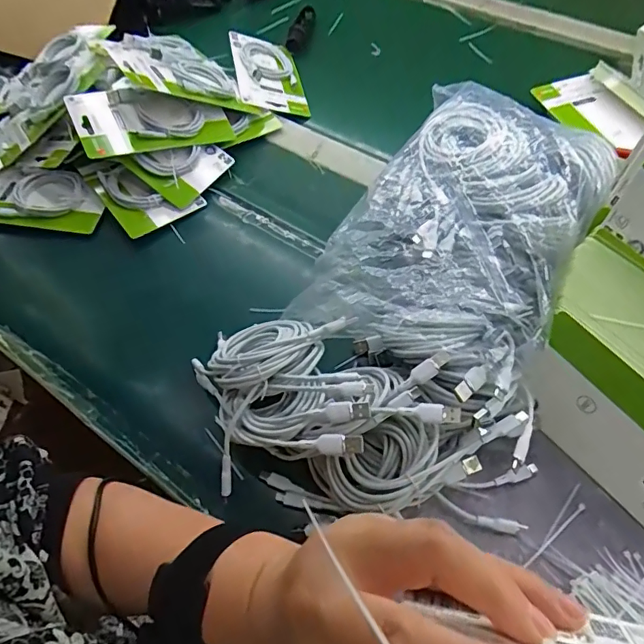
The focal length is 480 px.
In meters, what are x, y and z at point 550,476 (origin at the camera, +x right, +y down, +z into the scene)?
(0.190, 0.128, 0.402)

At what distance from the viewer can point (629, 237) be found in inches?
15.49

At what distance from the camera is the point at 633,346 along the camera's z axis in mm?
362

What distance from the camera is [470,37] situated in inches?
30.43

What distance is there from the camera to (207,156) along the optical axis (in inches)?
23.54

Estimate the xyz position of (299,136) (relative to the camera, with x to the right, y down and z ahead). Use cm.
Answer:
(-3.1, -25.1, 65.4)

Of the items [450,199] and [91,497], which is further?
[450,199]

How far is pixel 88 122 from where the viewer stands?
1.852ft

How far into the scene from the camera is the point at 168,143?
0.573m

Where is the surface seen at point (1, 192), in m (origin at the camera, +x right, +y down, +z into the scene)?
(-0.399, -0.160, 0.600)

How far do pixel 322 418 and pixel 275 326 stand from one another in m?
0.113

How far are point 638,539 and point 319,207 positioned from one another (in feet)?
1.529

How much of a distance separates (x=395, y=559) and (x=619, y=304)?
0.310 metres

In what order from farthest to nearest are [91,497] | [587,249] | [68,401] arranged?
[68,401] → [587,249] → [91,497]

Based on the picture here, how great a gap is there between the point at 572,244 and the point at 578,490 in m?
0.206

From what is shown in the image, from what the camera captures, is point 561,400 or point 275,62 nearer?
point 561,400

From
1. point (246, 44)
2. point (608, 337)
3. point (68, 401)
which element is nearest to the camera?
point (608, 337)

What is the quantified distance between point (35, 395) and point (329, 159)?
2.134 ft

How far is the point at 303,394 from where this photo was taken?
379 millimetres

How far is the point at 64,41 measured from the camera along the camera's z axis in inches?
26.55

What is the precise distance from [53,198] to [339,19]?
55.0 cm

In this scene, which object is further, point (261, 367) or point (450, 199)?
point (450, 199)

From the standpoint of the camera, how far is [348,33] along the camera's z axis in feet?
2.693
